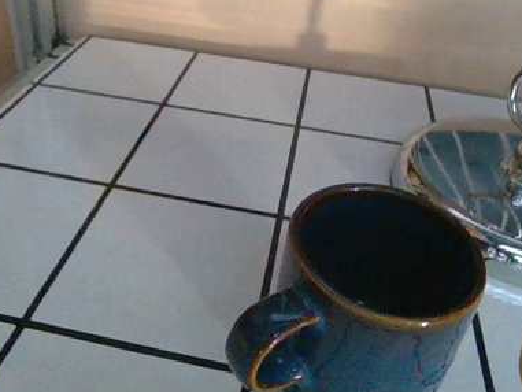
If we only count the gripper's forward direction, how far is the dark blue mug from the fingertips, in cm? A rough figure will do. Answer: 4 centimeters.
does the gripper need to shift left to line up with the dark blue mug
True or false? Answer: False.
